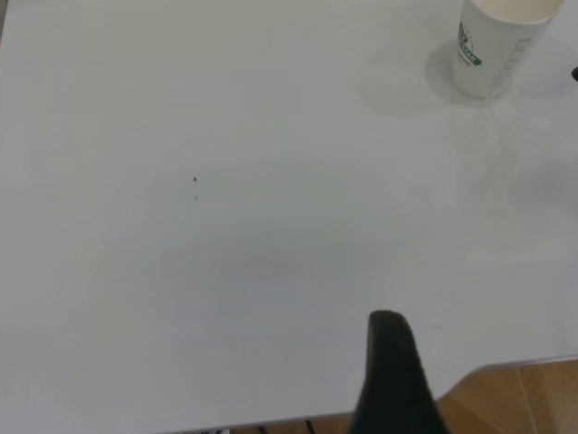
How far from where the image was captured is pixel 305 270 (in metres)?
0.52

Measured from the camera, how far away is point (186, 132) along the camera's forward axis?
589mm

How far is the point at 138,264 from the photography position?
526 mm

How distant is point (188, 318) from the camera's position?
501 mm

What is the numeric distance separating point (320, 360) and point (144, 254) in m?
0.19

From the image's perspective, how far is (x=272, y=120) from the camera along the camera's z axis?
1.943 ft

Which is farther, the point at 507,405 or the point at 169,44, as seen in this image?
the point at 507,405

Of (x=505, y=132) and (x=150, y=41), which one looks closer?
(x=505, y=132)

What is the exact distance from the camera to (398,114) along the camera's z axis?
590 mm

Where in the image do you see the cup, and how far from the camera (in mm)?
[501,43], 501 mm

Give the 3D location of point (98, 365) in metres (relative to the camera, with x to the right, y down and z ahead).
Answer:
(-0.163, 0.128, 0.486)

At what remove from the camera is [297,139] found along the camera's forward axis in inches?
22.86

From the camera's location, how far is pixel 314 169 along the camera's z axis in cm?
56.4

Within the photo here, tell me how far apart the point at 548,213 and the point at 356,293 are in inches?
7.84

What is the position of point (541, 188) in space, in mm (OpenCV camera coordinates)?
(244, -27, 544)

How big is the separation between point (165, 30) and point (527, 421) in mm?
1030

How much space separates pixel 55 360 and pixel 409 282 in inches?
12.50
